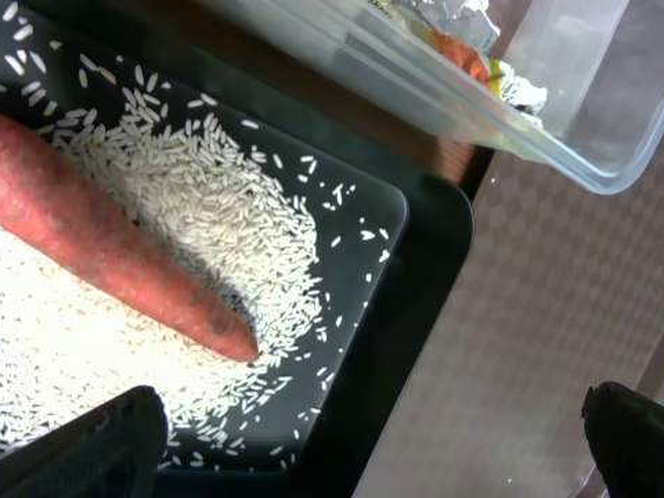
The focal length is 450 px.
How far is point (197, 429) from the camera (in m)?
0.21
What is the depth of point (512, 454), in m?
0.34
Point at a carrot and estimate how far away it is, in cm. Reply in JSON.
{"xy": [3, 170], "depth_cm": 12.6}
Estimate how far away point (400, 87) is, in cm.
17.8
